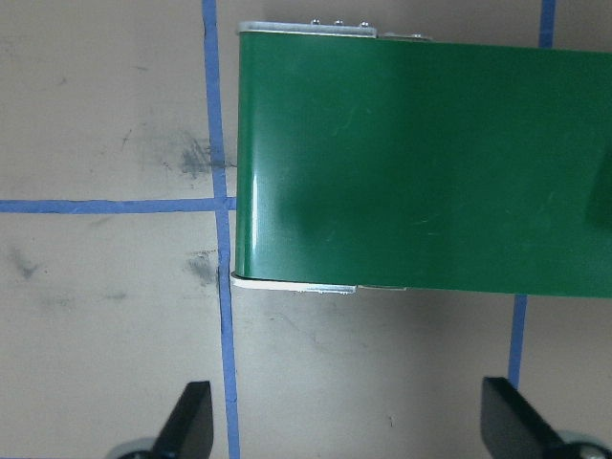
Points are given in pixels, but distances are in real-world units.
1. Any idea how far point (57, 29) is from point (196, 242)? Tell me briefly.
Looks like 186 mm.
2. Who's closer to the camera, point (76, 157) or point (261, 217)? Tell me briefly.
Looks like point (261, 217).
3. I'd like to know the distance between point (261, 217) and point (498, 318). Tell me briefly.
220 mm
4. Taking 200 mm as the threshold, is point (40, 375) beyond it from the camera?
Yes.
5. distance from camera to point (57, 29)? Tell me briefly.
That's 322 mm.
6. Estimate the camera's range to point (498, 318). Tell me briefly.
363 mm.
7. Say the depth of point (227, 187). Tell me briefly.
I'd say 344 mm.
